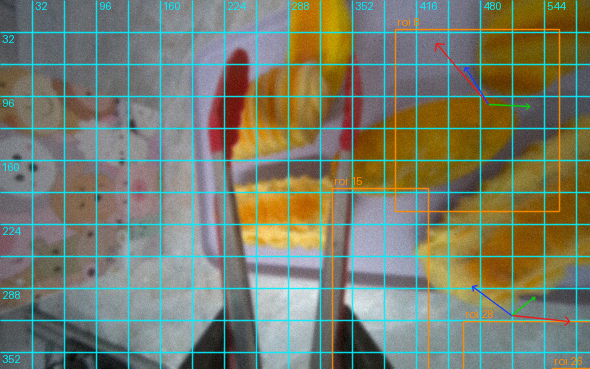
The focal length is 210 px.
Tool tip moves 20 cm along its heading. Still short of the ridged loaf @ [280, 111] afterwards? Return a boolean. False
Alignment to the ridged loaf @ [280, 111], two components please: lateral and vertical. Left 0.1 cm and up 7.2 cm
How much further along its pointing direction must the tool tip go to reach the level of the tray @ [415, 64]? 15.2 cm
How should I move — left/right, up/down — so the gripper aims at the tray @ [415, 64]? Right 11.9 cm and up 10.5 cm
